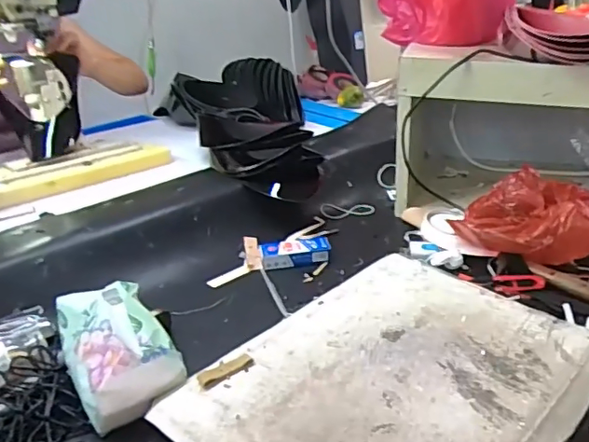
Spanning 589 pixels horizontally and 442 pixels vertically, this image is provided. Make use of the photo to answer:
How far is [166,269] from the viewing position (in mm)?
824

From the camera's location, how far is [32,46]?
1.026 metres

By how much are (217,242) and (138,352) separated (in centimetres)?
35.4

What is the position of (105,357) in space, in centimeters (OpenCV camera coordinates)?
(-18.2, 13.2, 54.5)

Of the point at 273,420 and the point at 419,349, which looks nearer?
the point at 273,420

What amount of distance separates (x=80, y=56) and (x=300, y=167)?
499 millimetres

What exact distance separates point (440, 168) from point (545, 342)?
581 millimetres

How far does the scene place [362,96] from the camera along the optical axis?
1.352 m

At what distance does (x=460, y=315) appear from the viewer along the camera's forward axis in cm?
65.0

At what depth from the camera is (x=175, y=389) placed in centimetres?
56.9

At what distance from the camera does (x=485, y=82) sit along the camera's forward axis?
32.45 inches

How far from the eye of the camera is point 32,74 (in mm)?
974

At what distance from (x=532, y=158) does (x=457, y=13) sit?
33.2cm

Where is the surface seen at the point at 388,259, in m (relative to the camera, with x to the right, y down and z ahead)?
(0.136, 0.056, 0.786)

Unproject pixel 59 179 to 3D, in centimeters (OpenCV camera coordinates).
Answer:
(-37.6, -6.6, 91.0)

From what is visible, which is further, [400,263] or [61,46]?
[61,46]

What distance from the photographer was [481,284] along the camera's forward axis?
0.733m

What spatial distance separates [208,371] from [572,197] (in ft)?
1.984

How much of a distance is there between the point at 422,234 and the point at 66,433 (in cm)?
56.1

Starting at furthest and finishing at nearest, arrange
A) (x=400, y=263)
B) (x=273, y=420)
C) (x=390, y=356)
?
1. (x=400, y=263)
2. (x=390, y=356)
3. (x=273, y=420)

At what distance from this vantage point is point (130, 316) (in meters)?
0.575

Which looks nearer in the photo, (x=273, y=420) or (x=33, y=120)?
(x=273, y=420)

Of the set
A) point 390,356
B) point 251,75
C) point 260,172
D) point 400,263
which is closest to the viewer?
point 390,356
